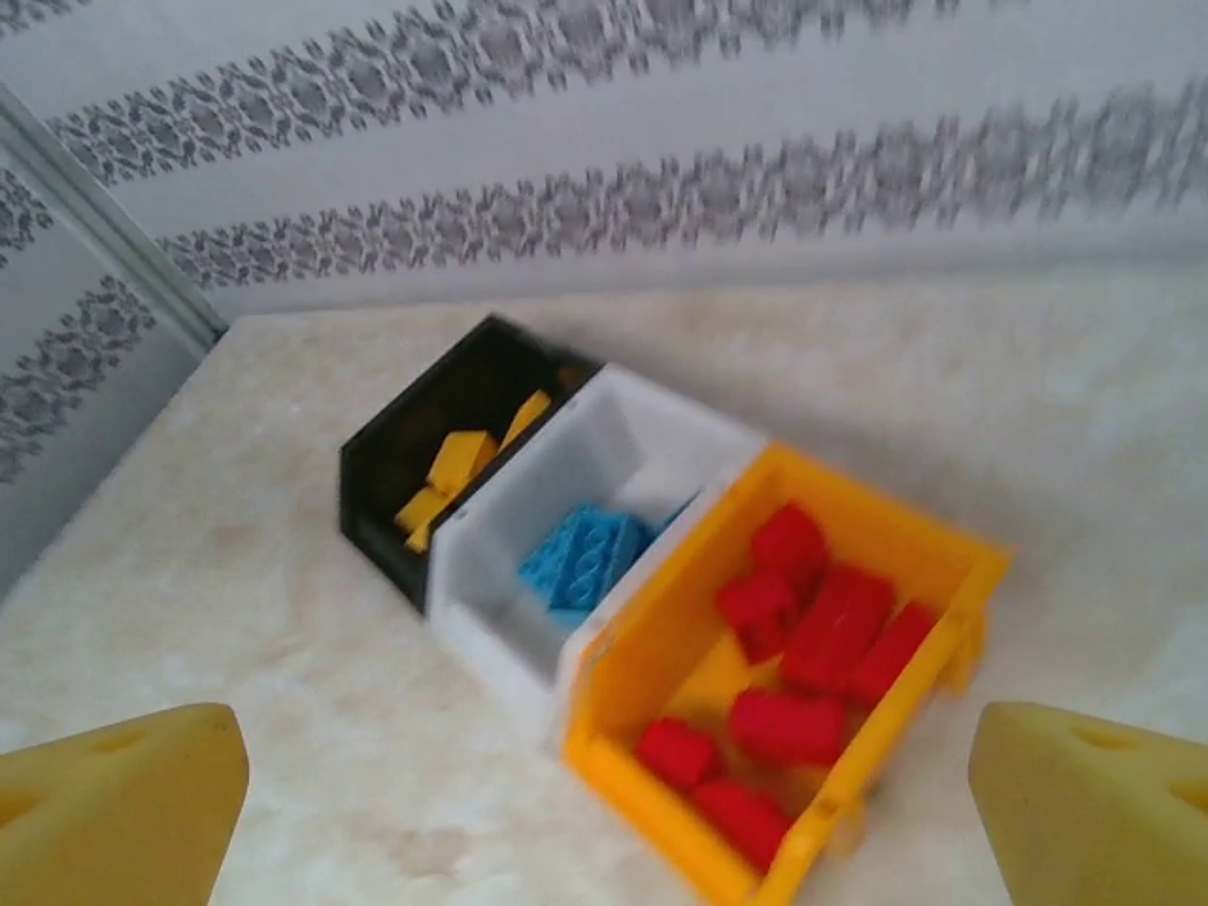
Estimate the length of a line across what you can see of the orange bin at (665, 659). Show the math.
Physical span ≈ 18.1 cm
Edges: (644, 833), (926, 516)
Span in pixels = √((926 - 644)² + (833 - 516)²) = 424 px
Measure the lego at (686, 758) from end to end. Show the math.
Physical span ≈ 3.6 cm
Edges: (646, 728), (713, 778)
Span in pixels = √((713 - 646)² + (778 - 728)²) = 84 px
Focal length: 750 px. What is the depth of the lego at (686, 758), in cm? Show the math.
Depth = focal length · physical span / span in pixels = 750 · 3.6 / 84 = 32.1 cm
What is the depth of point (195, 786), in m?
0.083
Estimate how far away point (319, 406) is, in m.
0.667
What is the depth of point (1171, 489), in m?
0.363
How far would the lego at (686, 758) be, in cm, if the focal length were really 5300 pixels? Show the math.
Depth = focal length · physical span / span in pixels = 5300 · 3.6 / 84 = 227.1 cm
